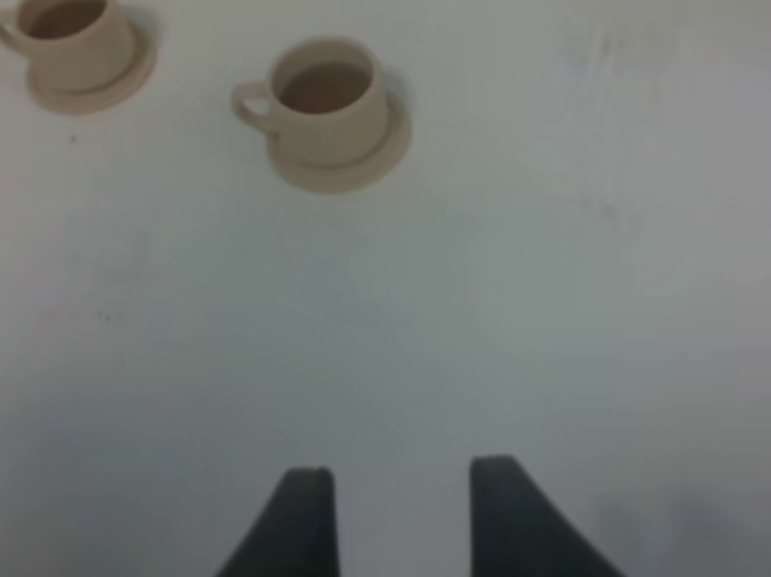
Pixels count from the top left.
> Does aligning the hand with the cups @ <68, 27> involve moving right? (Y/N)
N
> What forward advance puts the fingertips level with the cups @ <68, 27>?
In the gripper's forward direction, the gap from the tips to the cups @ <68, 27> measures 35 centimetres.
